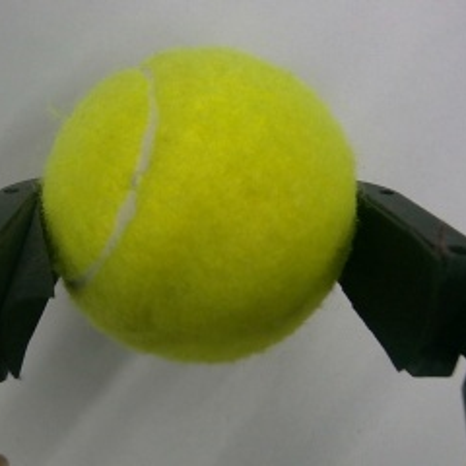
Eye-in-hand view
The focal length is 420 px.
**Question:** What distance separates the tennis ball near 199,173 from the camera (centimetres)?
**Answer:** 6.4 cm or so.

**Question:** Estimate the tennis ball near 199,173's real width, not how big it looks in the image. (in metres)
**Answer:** Somewhere near 0.058 m.

